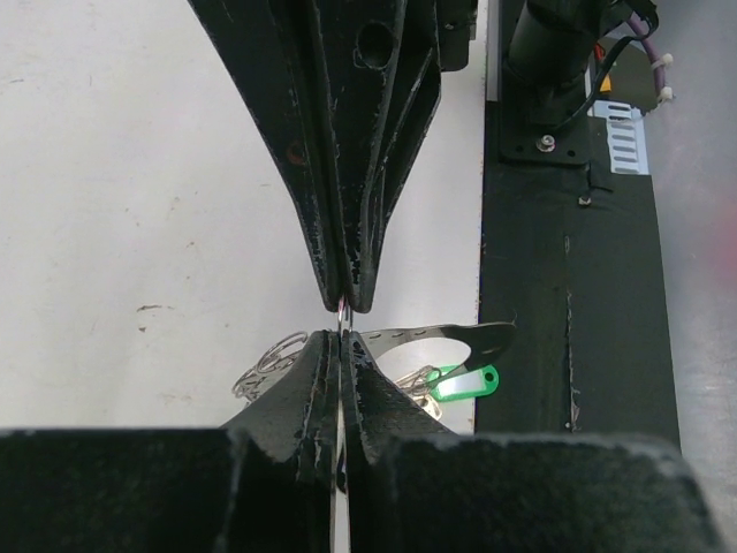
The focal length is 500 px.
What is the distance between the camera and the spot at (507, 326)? 35.0 centimeters
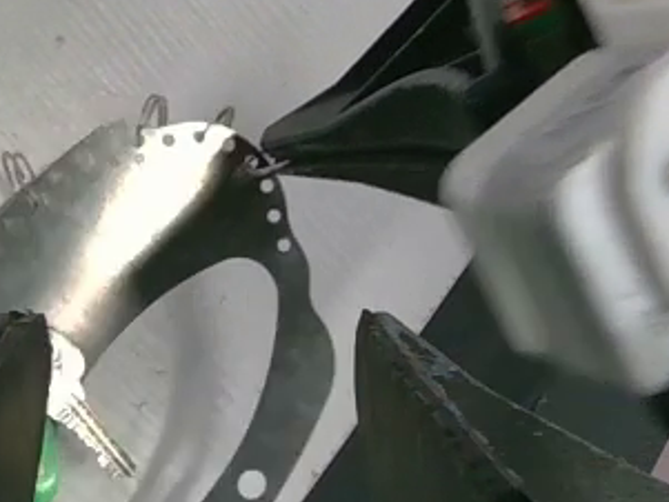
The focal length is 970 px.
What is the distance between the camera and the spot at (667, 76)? 15.6 centimeters
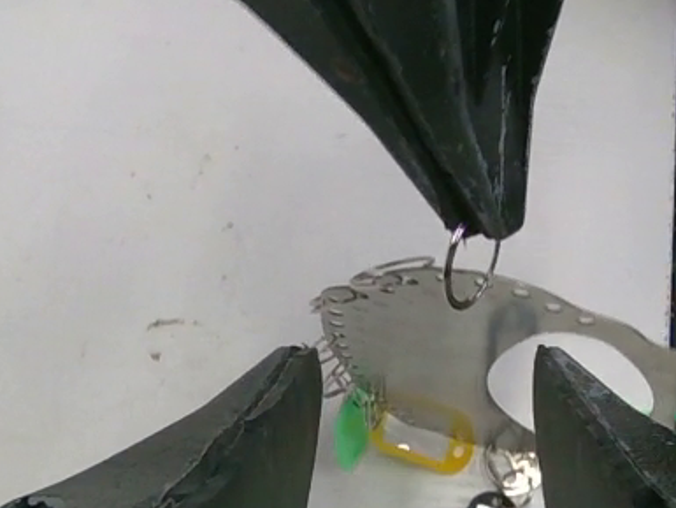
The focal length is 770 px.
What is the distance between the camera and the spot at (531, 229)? 35.8 centimeters
